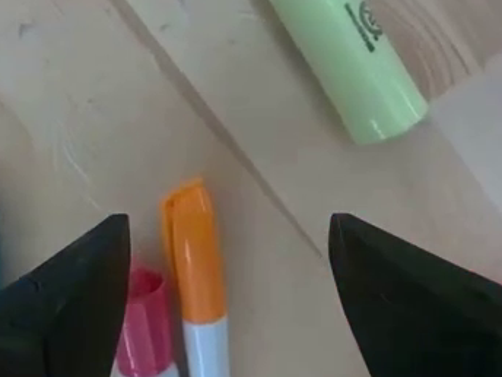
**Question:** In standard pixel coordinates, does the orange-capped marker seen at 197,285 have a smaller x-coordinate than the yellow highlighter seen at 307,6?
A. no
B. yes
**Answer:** B. yes

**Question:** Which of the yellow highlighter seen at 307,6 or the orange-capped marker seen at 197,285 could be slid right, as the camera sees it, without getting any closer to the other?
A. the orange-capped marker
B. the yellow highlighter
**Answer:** B. the yellow highlighter

